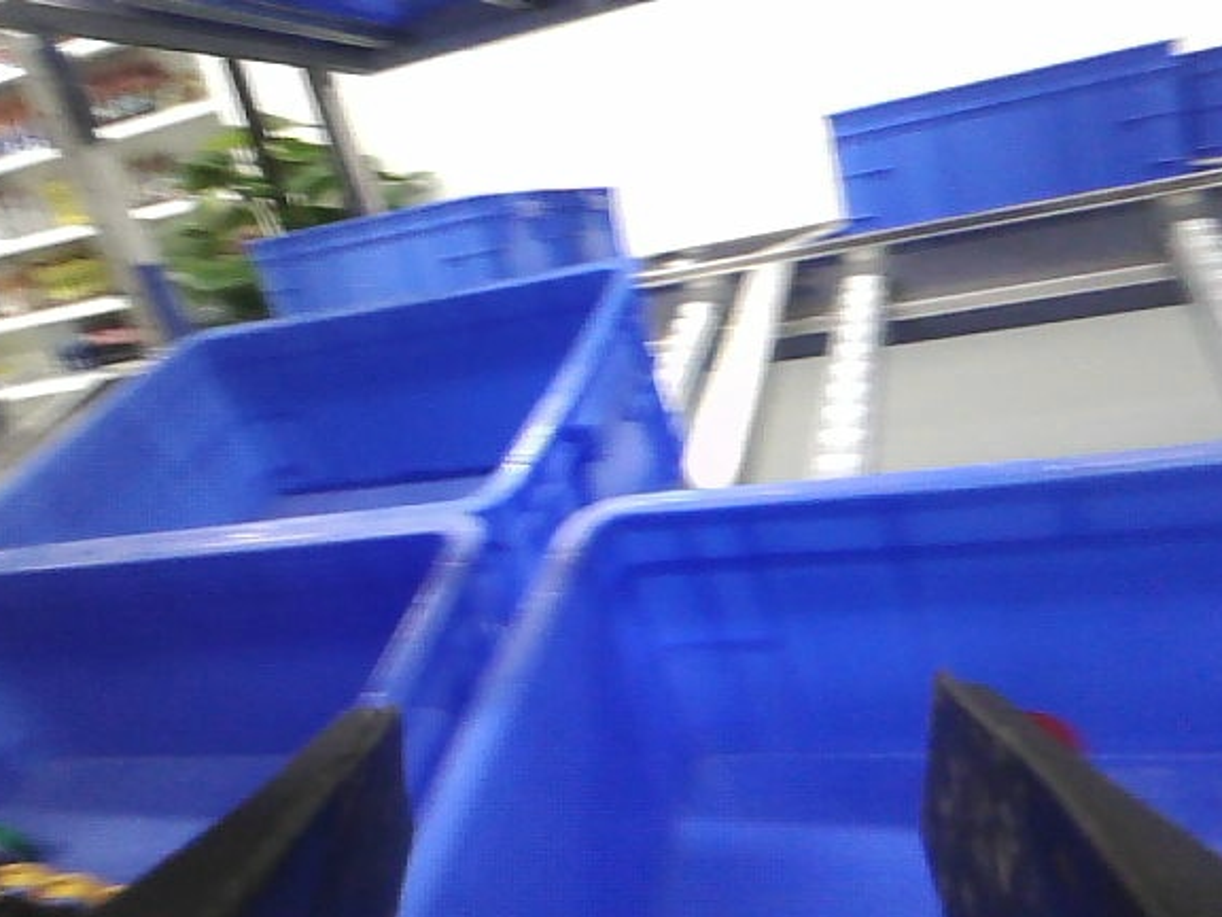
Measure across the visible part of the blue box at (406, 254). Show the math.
Physical span ≈ 64.6 cm
Opposite edges: (264, 283), (611, 214)
Apparent span = √((611 - 264)² + (283 - 214)²) = 354 px
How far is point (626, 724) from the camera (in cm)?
48.7
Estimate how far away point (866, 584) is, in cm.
46.4
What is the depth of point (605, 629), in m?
0.48
